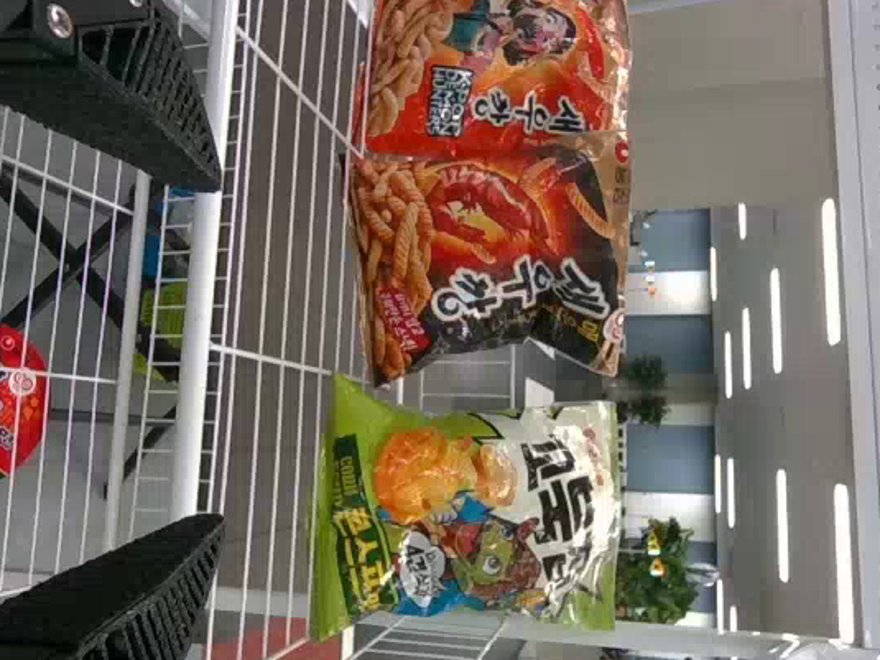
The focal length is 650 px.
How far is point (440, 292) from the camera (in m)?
0.443
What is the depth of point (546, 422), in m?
0.472
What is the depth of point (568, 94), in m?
0.493
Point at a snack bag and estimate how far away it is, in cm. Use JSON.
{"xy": [454, 511], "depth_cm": 41.8}
